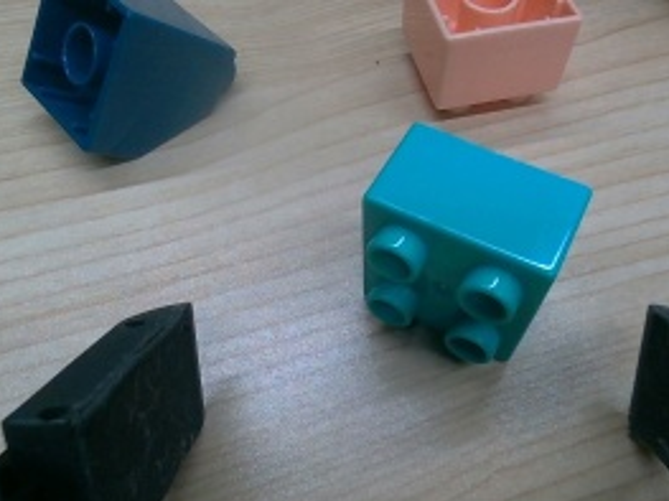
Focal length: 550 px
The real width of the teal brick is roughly 1.2in.
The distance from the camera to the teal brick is 3.3in.
